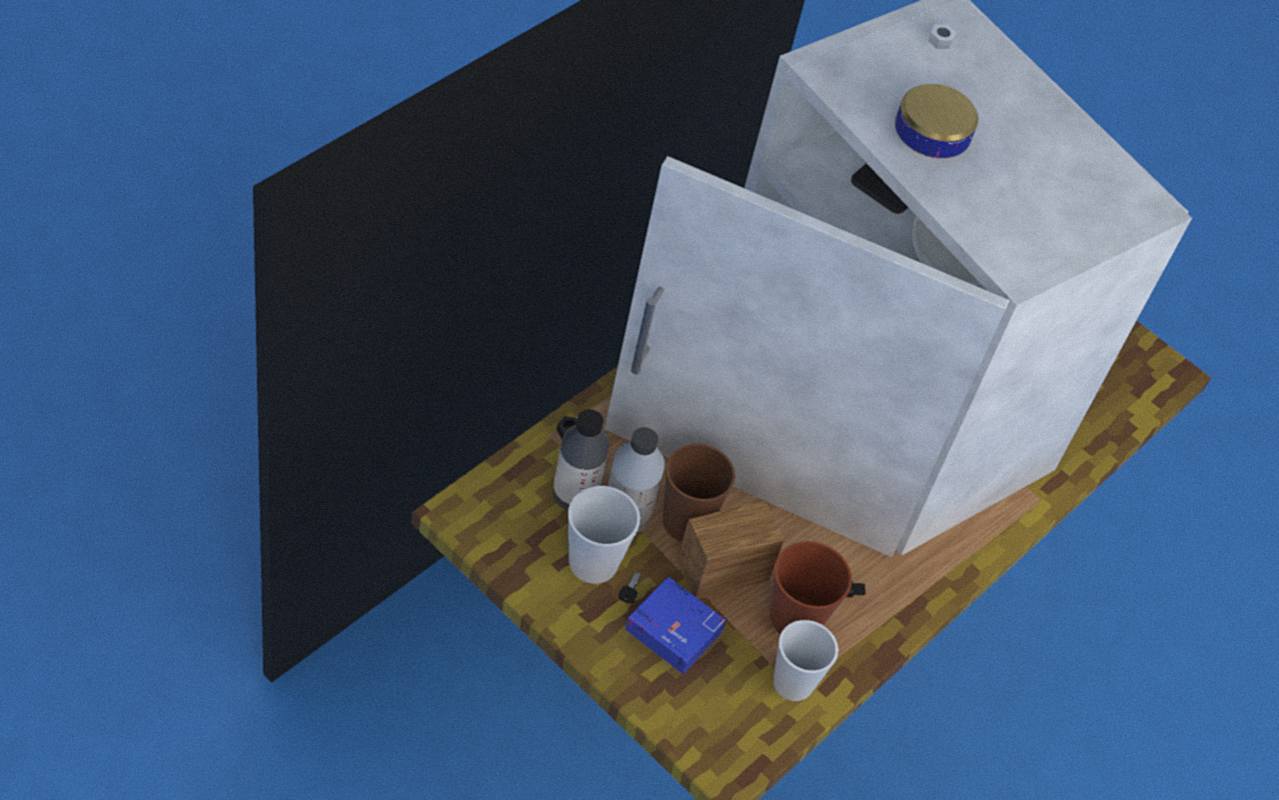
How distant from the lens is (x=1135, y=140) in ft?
13.043

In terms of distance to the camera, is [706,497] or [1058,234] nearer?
[1058,234]

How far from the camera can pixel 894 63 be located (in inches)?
85.30

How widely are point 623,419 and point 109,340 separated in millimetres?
1297

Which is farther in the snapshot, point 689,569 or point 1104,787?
point 1104,787

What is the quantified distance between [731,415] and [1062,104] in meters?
0.511

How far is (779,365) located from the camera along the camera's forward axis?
2174 mm

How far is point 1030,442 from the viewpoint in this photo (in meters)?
2.322

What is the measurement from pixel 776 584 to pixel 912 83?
57.6cm

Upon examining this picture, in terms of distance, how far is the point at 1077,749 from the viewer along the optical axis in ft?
10.170

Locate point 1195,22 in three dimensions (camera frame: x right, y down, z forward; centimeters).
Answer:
(120.5, -81.7, 422.9)

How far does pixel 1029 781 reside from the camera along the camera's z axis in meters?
3.053

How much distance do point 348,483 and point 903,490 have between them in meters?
0.854

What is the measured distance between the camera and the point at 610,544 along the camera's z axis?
2179 millimetres

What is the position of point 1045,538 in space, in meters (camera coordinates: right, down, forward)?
(0.695, 0.237, 3.340)

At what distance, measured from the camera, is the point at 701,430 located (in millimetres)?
2315

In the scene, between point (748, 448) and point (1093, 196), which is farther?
point (748, 448)
